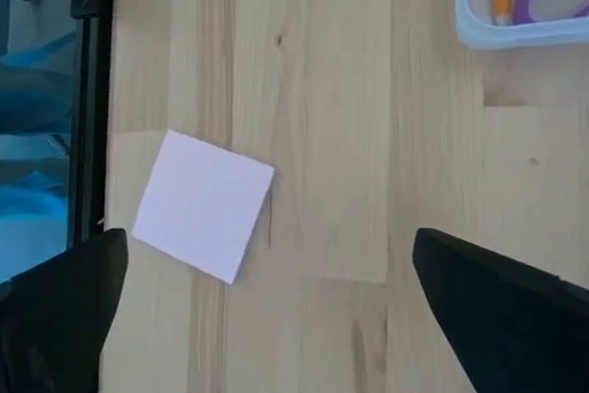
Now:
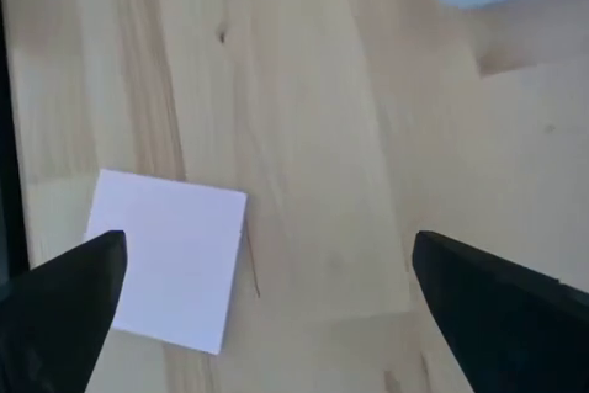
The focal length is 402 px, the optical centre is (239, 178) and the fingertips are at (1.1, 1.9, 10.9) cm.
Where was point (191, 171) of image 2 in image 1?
[236, 143]
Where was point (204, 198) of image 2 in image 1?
[240, 167]
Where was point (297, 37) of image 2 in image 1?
[340, 51]
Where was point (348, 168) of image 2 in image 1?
[358, 162]
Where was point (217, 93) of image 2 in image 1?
[267, 85]
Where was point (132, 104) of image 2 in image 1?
[200, 82]
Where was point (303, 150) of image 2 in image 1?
[326, 142]
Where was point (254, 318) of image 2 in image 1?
[263, 263]
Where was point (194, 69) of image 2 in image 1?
[252, 63]
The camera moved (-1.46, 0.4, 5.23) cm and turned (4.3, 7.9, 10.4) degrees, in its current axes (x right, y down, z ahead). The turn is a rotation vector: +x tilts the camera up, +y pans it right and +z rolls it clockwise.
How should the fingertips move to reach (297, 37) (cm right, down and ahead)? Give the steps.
Same point in image 1: (340, 51)
Lens distortion: small
With the camera's turn undone = (340, 51) rotated by (-4.3, -7.9, -10.4) degrees = (261, 75)
Shift in y = 75 − 37 = 38 px
Pixels from centre = 75 − 178 = -103 px
Depth = (focal length × move down − pixels from centre × move ahead) ÷ shift = (402 × 0.4 − (-103) × 5.23) ÷ 38 = (160.8 − (-538.69)) ÷ 38 = 699.49 ÷ 38 = 18.4 cm
Right of the camera = (x − centre x) × depth ÷ focal length = (297 − 239) × 18.4 ÷ 402 = 2.7 cm
Down from the camera = (y − centre y) × depth ÷ focal length = (37 − 178) × 18.4 ÷ 402 = -6.5 cm
From the fingertips = (right, down, depth) − fingertips = (2.7, -6.5, 18.4) − (1.1, 1.9, 10.9) = (1.6, -8.4, 7.5) cm
Would closing now pinch that exact spot? no
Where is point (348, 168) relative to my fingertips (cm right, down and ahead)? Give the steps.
Same point in image 1: (358, 162)
Lens distortion: small
With the camera's turn undone = (358, 162) rotated by (-4.3, -7.9, -10.4) degrees = (298, 176)
Shift in x = 298 − 348 = -50 px
Pixels from centre = 298 − 239 = 59 px
Depth = (focal length × move right − pixels from centre × move ahead) ÷ shift = (402 × (-1.46) − 59 × 5.23) ÷ (-50) = (-586.92 − 308.57) ÷ (-50) = -895.49 ÷ (-50) = 17.9 cm
Right of the camera = (x − centre x) × depth ÷ focal length = (348 − 239) × 17.9 ÷ 402 = 4.9 cm
Down from the camera = (y − centre y) × depth ÷ focal length = (168 − 178) × 17.9 ÷ 402 = -0.4 cm
From the fingertips = (right, down, depth) − fingertips = (4.9, -0.4, 17.9) − (1.1, 1.9, 10.9) = (3.8, -2.3, 7.0) cm
Would closing now pinch that exact spot? no
